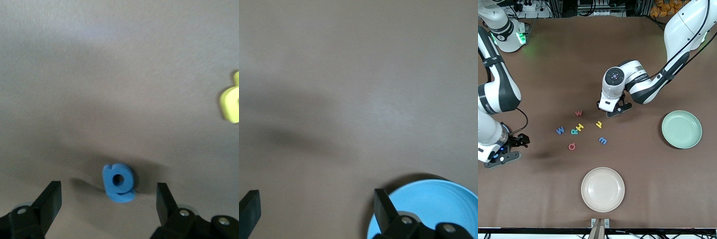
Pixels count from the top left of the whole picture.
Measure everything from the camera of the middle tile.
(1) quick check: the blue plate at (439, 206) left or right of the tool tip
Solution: Right.
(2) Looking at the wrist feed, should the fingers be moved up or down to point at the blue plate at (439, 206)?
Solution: Down.
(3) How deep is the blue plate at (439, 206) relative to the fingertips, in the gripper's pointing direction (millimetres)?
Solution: 141 millimetres.
